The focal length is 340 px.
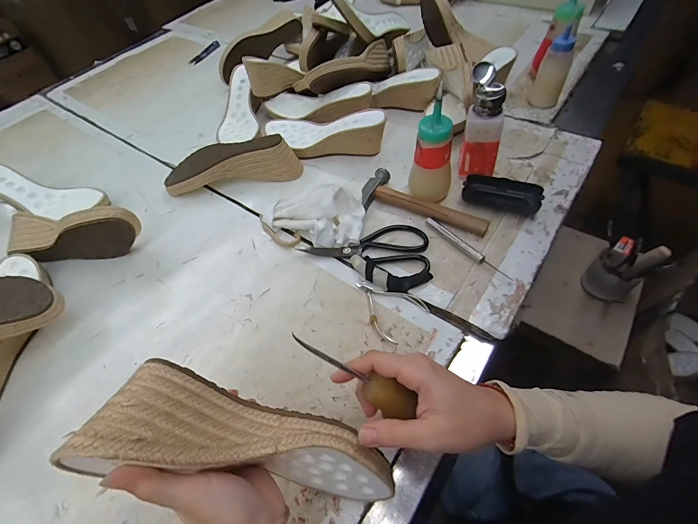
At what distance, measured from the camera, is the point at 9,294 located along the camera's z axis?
0.417 metres

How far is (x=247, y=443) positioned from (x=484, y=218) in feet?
1.434

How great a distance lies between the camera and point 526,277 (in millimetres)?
451

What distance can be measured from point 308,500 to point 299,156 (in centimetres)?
52.9

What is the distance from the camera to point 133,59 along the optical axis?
97.4 cm

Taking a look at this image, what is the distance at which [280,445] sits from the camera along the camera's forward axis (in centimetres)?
25.7

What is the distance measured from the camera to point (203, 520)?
0.721 ft

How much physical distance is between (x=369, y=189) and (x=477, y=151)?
17.5 centimetres

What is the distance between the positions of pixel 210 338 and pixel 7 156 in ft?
2.320

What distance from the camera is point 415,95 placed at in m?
0.656

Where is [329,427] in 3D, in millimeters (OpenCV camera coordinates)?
(-16, 135, 275)

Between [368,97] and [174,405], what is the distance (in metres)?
0.598

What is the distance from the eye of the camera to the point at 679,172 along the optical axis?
3.083 ft

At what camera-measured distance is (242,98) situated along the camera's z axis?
0.709 metres

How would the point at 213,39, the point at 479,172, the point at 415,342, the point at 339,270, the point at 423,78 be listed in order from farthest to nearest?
1. the point at 213,39
2. the point at 423,78
3. the point at 479,172
4. the point at 339,270
5. the point at 415,342

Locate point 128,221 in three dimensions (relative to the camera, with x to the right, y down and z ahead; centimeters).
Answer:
(-31.2, -5.7, 47.9)

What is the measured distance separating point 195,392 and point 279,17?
861mm

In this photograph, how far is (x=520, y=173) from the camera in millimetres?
562

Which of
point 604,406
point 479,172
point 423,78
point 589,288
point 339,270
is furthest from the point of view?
point 589,288

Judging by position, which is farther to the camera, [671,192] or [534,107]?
[671,192]

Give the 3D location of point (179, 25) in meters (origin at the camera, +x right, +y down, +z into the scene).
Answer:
(-0.528, -0.734, 1.053)

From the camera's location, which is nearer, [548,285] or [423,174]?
[423,174]

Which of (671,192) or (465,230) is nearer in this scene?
(465,230)
